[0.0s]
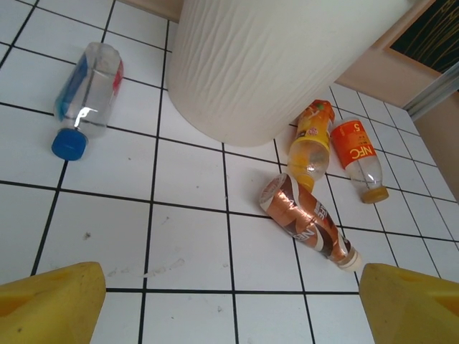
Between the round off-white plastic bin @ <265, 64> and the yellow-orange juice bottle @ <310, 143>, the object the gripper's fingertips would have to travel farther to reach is the yellow-orange juice bottle.
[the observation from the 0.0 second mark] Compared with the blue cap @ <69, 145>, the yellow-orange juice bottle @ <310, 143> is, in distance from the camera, farther.
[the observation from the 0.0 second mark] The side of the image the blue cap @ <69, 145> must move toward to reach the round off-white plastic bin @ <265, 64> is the right.
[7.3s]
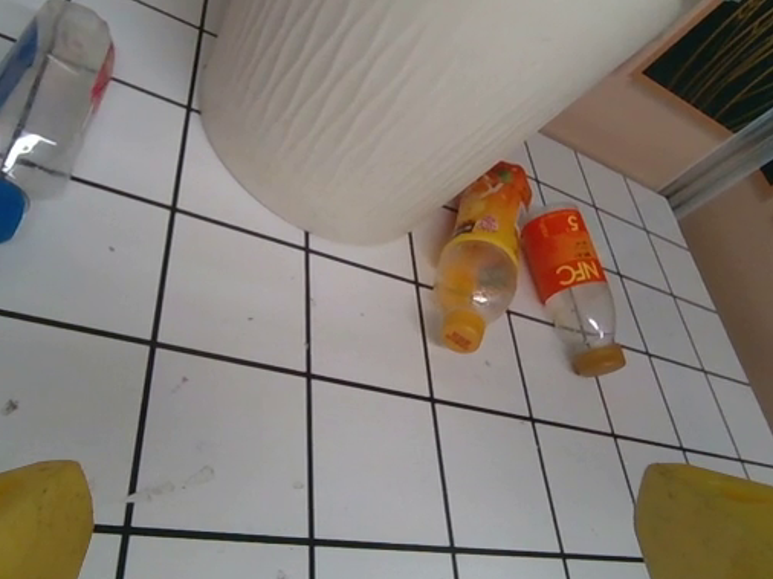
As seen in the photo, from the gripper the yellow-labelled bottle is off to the right.
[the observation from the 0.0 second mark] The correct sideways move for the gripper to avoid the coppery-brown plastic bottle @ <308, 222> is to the left.
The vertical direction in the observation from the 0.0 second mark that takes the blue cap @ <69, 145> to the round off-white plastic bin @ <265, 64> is up.
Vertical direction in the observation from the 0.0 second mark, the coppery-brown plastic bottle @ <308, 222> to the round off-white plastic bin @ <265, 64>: up.
